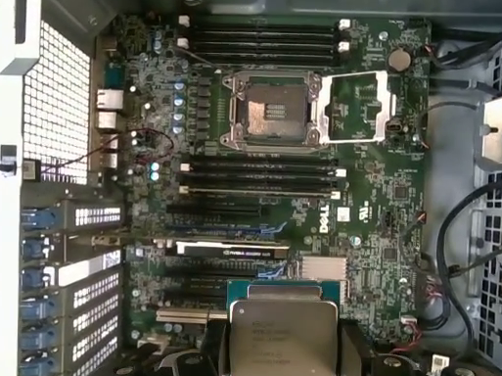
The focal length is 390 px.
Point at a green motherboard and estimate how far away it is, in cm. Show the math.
Location: (275, 156)
Opposite edges: (125, 180), (423, 180)
Apparent span = 423 - 125 = 298 px
Real span ≈ 28.5 cm
Depth = focal length · real span / apparent span = 390 · 28.5 / 298 = 37.3 cm
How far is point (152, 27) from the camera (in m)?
0.369
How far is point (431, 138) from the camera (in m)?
0.379
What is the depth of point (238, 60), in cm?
36.6
